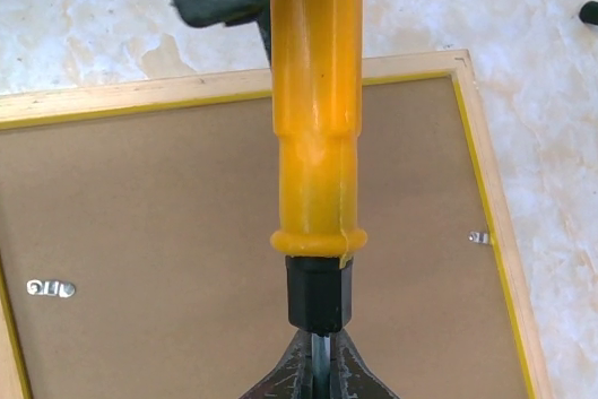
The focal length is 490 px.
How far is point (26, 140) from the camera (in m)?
0.273
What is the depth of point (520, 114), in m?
0.384
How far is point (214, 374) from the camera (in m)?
0.294
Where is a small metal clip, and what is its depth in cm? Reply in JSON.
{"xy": [60, 289], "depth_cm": 27.1}
